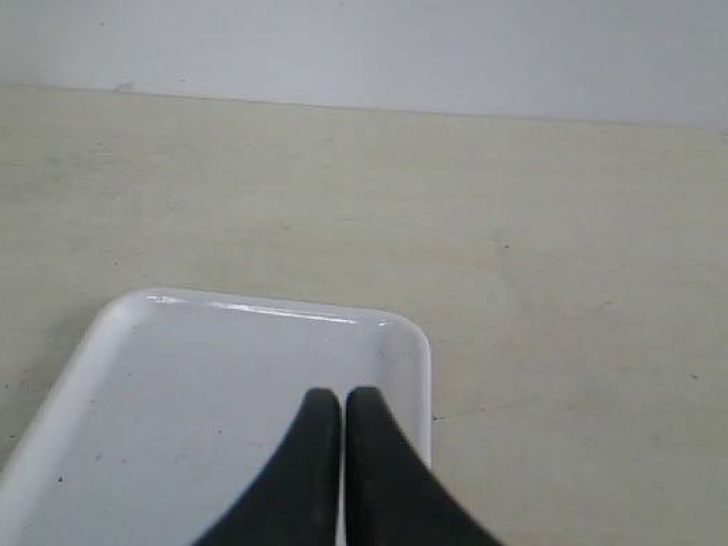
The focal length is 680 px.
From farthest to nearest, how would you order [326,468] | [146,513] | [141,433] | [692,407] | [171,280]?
[171,280] → [692,407] → [141,433] → [146,513] → [326,468]

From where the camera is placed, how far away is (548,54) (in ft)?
2.05

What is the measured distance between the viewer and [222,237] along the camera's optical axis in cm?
48.2

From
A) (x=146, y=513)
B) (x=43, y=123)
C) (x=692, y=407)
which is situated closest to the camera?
(x=146, y=513)

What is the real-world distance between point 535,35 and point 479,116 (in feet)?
0.30

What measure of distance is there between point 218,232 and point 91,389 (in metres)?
0.16

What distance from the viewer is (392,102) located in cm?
66.3

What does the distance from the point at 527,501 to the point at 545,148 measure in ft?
1.24

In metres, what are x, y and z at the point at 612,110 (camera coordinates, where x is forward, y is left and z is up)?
(0.661, -0.240, 0.157)

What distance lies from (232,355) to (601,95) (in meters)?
0.45

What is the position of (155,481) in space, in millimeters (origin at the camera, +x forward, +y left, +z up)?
(323, 98, -98)

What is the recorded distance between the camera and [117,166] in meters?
0.55

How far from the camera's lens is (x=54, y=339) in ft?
1.29

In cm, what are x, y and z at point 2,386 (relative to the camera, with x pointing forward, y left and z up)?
(36.3, 19.2, -6.0)

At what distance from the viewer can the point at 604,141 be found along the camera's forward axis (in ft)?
2.10

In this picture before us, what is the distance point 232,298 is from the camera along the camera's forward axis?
0.42 meters

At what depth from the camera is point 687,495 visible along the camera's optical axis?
33.8cm

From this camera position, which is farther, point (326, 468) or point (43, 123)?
point (43, 123)

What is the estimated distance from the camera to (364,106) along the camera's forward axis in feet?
2.18

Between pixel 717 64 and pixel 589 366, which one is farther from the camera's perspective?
pixel 717 64

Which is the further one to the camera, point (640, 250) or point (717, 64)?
point (717, 64)

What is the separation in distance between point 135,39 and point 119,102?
62mm

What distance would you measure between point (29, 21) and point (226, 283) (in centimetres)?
37.2
